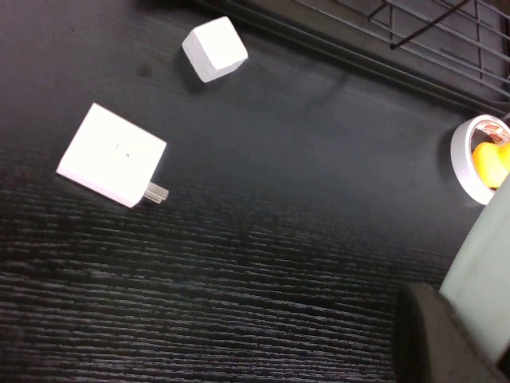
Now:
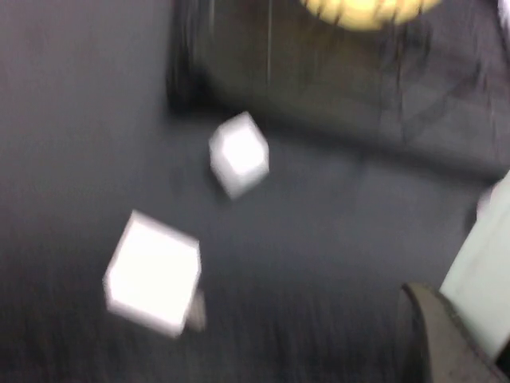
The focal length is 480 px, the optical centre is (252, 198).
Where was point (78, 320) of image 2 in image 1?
[26, 192]
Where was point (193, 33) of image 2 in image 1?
out of view
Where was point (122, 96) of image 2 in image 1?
out of view
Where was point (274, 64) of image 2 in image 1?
out of view
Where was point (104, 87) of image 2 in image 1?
out of view
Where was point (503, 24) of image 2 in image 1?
out of view
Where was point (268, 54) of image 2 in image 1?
out of view
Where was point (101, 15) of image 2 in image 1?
out of view
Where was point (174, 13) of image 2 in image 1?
out of view
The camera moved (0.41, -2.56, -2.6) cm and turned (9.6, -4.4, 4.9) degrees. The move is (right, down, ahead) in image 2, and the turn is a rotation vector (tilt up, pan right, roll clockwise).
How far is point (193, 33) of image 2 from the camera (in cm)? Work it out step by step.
Match in image 1: out of view, so can't triangulate
Estimated depth ≈ 43.4 cm
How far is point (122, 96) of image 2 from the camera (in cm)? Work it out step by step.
Match in image 1: out of view, so can't triangulate
Estimated depth ≈ 42.7 cm
